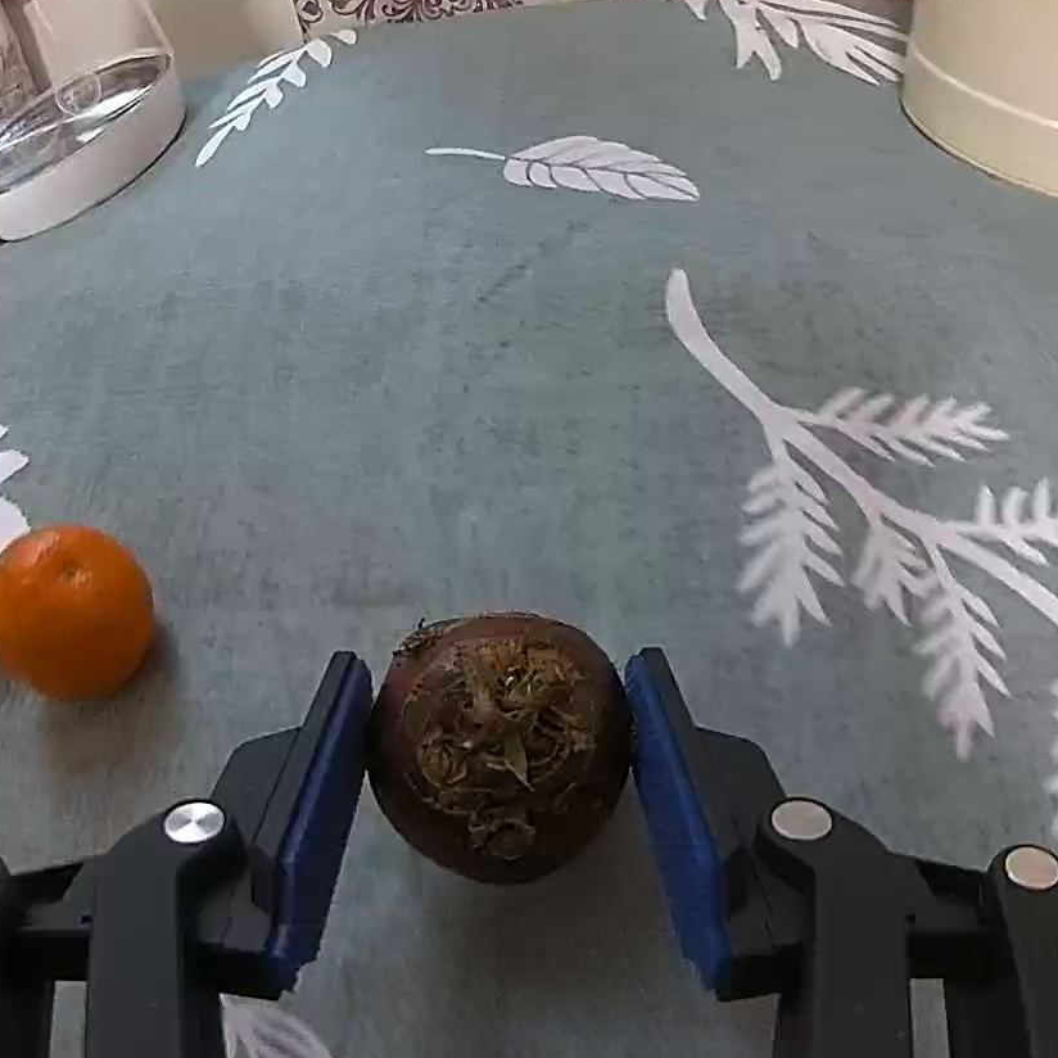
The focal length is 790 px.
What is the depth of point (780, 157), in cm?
24.9
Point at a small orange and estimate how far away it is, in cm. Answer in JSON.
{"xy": [66, 593], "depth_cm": 14.4}
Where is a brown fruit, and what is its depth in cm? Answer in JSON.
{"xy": [501, 732], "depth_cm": 10.2}
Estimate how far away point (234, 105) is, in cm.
38.2
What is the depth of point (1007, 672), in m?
0.123
